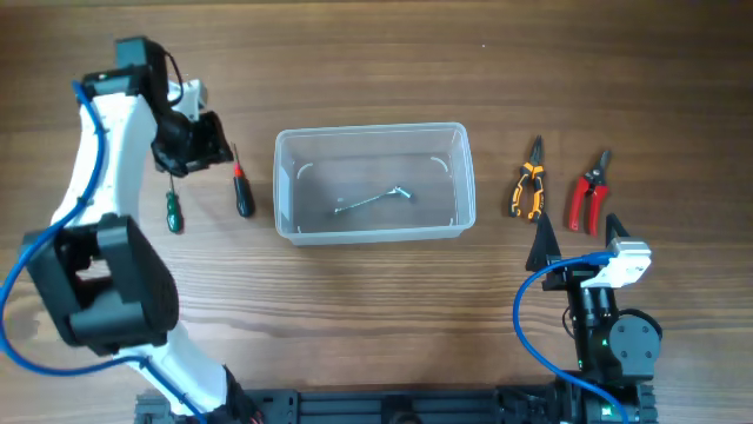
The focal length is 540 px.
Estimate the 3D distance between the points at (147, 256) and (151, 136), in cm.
17.3
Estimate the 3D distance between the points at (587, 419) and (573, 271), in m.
0.17
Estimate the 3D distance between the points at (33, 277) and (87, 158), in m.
0.12
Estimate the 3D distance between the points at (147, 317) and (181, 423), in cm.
25.6
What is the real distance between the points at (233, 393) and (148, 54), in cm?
44.6
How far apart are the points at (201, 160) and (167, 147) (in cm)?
5.5
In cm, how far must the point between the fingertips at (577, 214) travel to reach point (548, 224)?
5.7
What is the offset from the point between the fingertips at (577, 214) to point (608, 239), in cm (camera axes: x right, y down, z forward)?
4.7, 3.5, 0.8
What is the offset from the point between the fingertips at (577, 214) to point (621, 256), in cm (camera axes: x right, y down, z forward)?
5.3, 5.5, -1.9
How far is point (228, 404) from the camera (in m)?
0.68
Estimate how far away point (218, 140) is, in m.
0.75
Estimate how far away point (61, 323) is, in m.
0.47
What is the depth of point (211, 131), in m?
0.76
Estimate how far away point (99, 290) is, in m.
0.48
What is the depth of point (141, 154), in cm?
56.3
